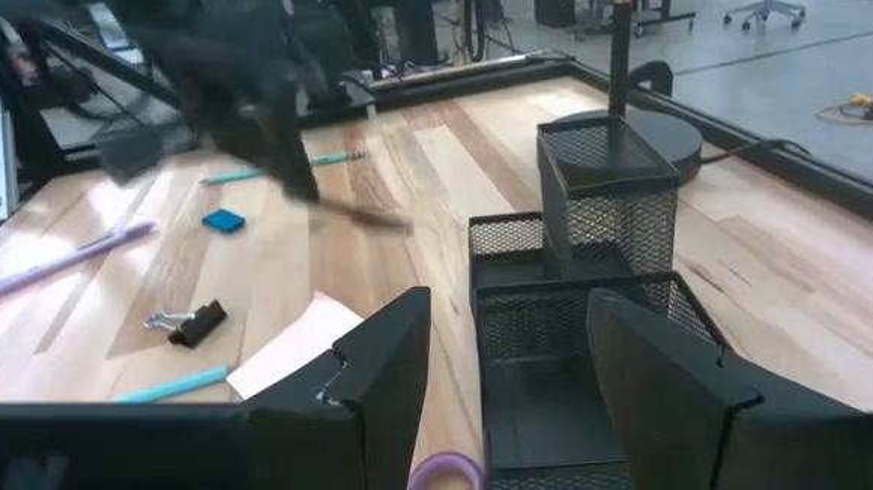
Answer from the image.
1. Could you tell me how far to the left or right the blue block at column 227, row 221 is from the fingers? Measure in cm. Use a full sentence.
The left-right offset of the blue block at column 227, row 221 with respect to the end effector is 23.1 cm left.
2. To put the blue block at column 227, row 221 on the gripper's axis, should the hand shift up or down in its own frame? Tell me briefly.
Move the gripper down.
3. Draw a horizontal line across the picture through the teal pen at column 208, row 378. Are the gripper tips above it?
Yes.
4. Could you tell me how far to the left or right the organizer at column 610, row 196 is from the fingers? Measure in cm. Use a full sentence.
The left-right offset of the organizer at column 610, row 196 with respect to the end effector is 5.9 cm right.
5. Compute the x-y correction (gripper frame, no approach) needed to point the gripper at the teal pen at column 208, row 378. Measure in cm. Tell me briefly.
Go 16.3 cm left and 13.1 cm down.
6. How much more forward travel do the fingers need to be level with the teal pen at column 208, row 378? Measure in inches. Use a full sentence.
The remaining forward travel before the fingers are even with the teal pen at column 208, row 378 is 5.5 in.
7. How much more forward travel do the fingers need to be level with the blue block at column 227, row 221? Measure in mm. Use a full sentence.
To be level with the blue block at column 227, row 221, the gripper must still advance 326 mm.
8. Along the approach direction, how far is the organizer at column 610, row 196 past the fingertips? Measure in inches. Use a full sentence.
Along the gripper's pointing direction, the organizer at column 610, row 196 lies ahead of the fingertips by 5.0 in.
